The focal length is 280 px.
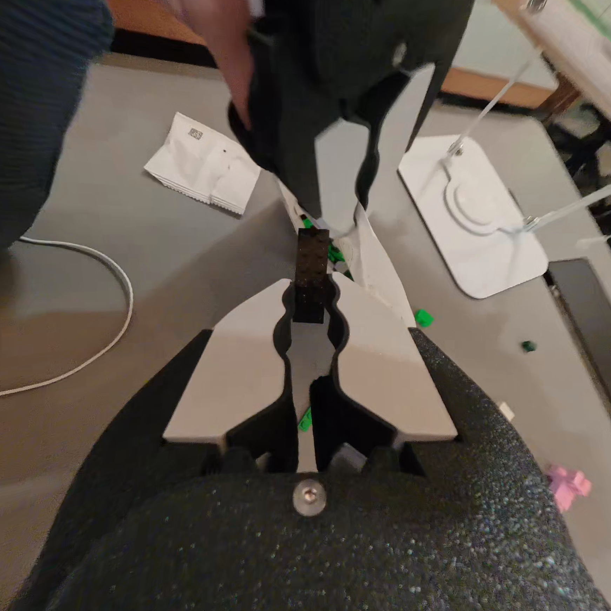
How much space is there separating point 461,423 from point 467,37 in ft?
1.918

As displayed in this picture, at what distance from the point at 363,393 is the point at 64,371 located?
0.215 m

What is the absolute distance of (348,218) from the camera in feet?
0.481

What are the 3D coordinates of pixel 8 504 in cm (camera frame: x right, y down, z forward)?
(-16.9, 11.4, 17.0)

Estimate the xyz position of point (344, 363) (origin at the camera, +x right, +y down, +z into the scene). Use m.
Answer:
(0.012, 0.017, 0.082)

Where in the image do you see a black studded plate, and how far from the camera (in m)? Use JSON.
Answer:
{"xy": [311, 267], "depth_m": 0.141}

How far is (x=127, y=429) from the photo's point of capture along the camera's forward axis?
66mm

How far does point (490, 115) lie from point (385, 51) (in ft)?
1.694

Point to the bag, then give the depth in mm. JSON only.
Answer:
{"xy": [378, 267], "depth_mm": 159}

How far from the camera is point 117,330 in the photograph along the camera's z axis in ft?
0.694

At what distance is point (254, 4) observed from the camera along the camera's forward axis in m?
0.065

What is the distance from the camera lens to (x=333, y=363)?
8.2 centimetres

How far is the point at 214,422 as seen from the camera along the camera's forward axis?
0.220 ft

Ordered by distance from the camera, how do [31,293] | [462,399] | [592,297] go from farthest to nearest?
[592,297] > [31,293] > [462,399]

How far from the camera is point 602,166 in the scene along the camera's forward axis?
197.6 centimetres

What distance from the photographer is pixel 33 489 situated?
174 mm

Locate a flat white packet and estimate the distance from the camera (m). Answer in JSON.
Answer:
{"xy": [203, 169], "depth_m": 0.264}

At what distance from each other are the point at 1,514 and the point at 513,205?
56.9 centimetres

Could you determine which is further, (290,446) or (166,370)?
(290,446)

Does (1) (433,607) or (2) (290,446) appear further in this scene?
(2) (290,446)
